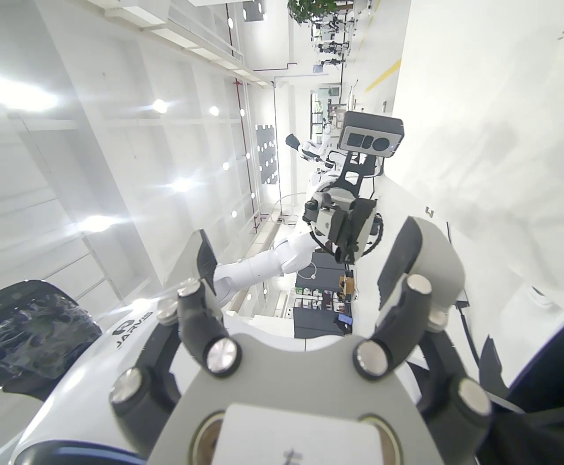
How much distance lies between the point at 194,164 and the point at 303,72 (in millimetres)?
4462

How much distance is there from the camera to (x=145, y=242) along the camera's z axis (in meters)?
4.33

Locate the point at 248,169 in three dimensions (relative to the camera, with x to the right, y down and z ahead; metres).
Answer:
(-1.957, -1.887, 7.664)

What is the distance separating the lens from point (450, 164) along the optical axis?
30.1cm

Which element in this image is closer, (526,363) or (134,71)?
(526,363)

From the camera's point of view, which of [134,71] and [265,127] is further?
[265,127]

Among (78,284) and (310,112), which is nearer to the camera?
(78,284)

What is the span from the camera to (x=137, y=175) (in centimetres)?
413.4

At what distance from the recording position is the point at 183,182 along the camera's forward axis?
5.10 m

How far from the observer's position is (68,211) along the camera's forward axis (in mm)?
3345

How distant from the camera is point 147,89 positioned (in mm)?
4283

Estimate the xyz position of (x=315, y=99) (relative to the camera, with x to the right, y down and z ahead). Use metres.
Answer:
(0.536, -3.851, 6.385)

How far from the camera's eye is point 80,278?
353.6cm

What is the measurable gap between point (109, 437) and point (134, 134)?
532.9 centimetres

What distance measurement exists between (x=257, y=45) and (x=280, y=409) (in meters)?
8.20

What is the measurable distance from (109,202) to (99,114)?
5.292 feet

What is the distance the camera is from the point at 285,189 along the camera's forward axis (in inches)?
302.14

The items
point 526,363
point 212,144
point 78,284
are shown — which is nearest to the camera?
point 526,363

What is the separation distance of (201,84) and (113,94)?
2395 mm

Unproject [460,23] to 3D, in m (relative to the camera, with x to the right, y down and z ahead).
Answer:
(0.246, -0.296, 0.297)

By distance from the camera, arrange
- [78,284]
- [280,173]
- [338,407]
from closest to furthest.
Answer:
[338,407]
[78,284]
[280,173]

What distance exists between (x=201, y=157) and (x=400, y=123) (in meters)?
6.31

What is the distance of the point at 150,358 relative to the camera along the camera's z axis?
2.67 inches
